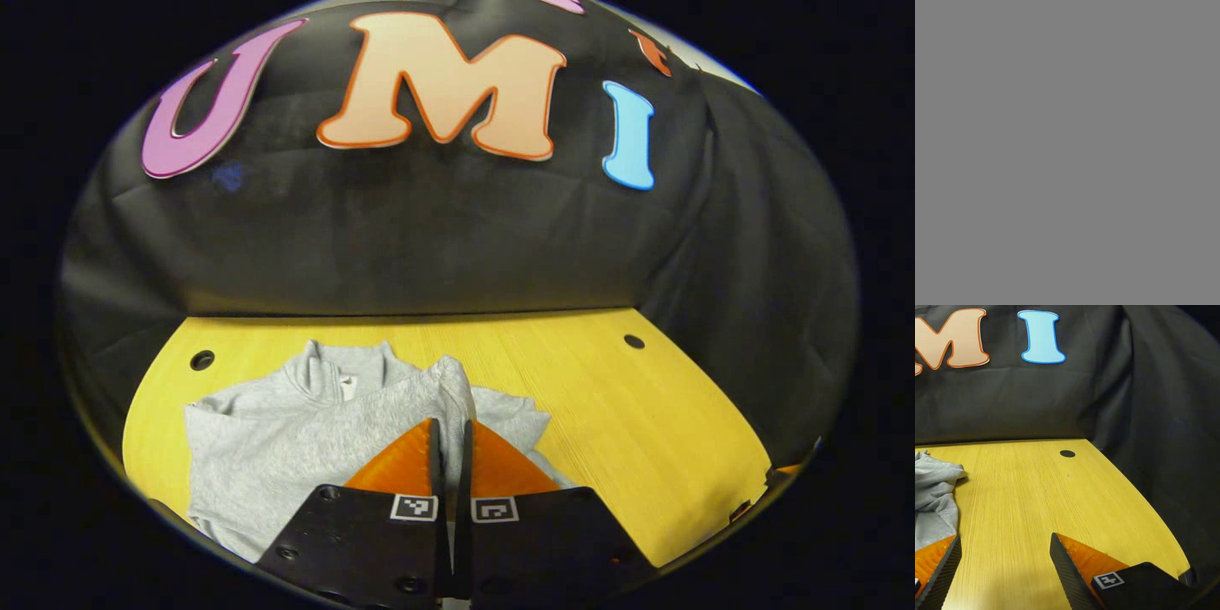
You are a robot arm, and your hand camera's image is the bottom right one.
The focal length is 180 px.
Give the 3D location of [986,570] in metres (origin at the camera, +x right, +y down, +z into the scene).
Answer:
(-0.112, 0.209, 0.207)

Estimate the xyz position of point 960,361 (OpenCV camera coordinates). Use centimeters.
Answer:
(-33.6, -40.1, 45.1)

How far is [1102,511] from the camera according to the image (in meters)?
0.396

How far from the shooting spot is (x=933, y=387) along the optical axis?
452 mm

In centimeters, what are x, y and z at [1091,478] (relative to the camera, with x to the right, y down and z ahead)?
(7.3, 7.0, 51.8)

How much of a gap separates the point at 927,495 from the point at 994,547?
196 mm

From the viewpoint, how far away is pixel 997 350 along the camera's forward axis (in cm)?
48.9

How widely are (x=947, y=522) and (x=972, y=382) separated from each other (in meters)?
0.537

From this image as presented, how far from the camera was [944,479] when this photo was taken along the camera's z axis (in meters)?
0.348

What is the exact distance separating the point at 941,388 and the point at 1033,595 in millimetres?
726

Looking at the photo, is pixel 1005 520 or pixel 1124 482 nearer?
pixel 1005 520

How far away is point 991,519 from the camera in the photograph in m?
0.314

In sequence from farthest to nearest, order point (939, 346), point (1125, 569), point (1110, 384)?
point (1110, 384), point (939, 346), point (1125, 569)

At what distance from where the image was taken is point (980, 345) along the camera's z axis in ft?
1.480

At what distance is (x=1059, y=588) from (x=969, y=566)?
0.504 ft

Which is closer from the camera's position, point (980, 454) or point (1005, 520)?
point (1005, 520)

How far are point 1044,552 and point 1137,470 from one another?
753 millimetres

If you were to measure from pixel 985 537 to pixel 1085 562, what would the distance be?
25.3 cm

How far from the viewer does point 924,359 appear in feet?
1.223

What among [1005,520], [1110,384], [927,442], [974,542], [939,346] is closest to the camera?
[974,542]

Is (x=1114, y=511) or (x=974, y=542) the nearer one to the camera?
(x=974, y=542)

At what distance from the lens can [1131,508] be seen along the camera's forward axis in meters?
0.416

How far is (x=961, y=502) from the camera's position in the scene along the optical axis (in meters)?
0.336
